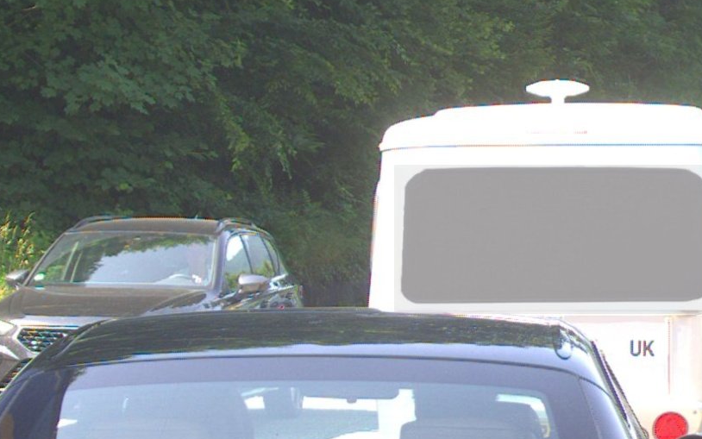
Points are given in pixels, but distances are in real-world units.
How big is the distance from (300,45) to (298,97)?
1112mm

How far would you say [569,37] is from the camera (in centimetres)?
4772

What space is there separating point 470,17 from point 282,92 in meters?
4.56

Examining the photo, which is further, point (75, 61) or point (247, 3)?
point (247, 3)

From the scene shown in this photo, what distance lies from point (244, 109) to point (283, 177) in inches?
118

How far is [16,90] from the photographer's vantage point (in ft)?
123

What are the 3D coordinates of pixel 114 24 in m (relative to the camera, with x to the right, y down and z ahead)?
(-2.81, -2.29, 35.36)

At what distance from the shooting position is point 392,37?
127ft

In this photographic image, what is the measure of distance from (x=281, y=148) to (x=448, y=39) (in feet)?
17.0

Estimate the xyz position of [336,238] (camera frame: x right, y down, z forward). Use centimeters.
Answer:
(-19, 26, 4083)

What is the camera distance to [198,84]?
116 feet

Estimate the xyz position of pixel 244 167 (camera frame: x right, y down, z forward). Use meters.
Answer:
(-1.42, -0.68, 39.57)

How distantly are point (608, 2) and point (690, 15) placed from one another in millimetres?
14318

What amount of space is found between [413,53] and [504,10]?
1.81 m

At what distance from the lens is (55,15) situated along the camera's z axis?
36370 mm

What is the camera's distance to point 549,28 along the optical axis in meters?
48.5

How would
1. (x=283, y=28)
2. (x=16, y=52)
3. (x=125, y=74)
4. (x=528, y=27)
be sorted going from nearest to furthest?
(x=125, y=74)
(x=16, y=52)
(x=283, y=28)
(x=528, y=27)

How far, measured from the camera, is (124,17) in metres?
35.0

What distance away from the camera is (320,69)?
3945 centimetres

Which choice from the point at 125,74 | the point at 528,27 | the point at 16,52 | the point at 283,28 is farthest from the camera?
the point at 528,27

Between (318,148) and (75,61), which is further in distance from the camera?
(318,148)

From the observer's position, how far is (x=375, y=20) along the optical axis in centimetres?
4204

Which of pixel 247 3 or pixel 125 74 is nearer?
pixel 125 74
